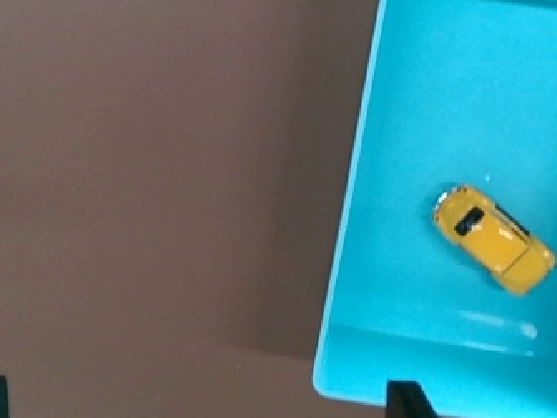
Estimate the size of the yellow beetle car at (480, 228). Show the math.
Actual size ≈ 10.3 cm
Edge pixels: (441, 195), (541, 280)
Size in pixels = √((541 - 441)² + (280 - 195)²) = 131 px
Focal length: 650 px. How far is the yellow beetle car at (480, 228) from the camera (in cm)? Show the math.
Depth = focal length · actual size / size in pixels = 650 · 10.3 / 131 = 51.1 cm
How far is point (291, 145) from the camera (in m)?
0.531
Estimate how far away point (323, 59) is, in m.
0.515
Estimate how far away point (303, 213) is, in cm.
54.1
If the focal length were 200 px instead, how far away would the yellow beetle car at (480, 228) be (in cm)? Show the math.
Depth = focal length · actual size / size in pixels = 200 · 10.3 / 131 = 15.7 cm
